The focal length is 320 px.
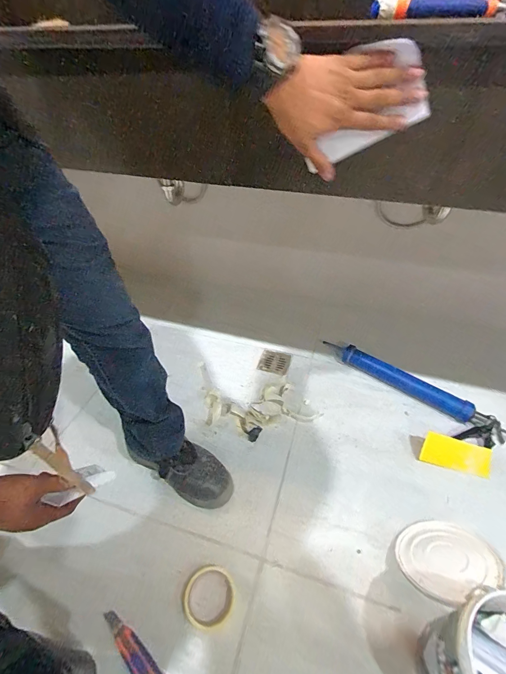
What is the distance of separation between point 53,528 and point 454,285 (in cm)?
134.6

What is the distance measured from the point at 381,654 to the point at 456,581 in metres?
0.17

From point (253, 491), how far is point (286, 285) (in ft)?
2.84

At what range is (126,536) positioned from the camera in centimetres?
70.3

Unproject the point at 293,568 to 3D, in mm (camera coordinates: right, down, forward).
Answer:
(80, 457, 629)

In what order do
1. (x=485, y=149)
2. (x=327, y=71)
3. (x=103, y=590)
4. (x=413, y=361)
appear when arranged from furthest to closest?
(x=413, y=361), (x=103, y=590), (x=485, y=149), (x=327, y=71)

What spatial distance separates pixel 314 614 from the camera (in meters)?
0.57

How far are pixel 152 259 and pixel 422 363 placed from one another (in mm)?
1226

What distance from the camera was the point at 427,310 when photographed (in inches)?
46.40

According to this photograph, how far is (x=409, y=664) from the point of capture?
1.680ft

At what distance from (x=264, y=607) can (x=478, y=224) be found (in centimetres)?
116.1

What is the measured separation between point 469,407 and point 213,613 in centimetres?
79.1

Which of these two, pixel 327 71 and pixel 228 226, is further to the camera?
pixel 228 226

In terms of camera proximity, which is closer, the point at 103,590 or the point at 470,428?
the point at 103,590

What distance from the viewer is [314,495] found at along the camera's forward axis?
29.30 inches

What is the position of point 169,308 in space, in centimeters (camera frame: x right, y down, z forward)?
(-36.1, -12.2, 137.9)

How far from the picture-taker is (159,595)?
0.60 meters

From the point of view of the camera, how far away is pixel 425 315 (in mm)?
1188

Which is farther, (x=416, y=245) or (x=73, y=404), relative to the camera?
(x=416, y=245)

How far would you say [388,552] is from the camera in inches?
25.38

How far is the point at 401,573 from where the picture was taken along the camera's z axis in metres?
0.61

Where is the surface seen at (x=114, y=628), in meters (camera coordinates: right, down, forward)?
(-0.237, 0.499, 0.546)

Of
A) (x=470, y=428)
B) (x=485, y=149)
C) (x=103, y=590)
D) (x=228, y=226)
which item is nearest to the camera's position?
(x=485, y=149)
